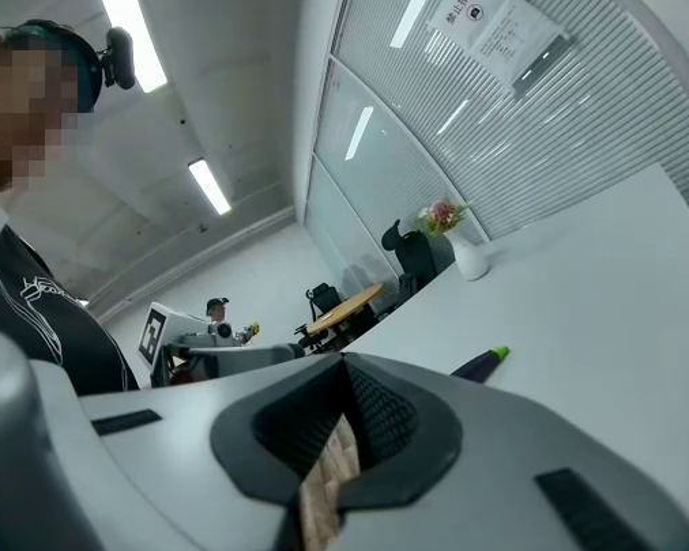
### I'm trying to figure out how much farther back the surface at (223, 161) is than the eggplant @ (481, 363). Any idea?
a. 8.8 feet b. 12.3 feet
a.

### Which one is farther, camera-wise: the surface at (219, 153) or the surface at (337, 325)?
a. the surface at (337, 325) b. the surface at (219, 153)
b.

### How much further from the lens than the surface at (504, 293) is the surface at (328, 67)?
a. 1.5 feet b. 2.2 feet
b.

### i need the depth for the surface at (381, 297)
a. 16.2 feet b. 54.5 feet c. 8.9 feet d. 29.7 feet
c.

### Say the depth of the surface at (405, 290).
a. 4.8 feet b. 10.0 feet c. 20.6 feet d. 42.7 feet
a.

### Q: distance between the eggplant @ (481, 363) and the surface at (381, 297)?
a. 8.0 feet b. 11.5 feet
a.

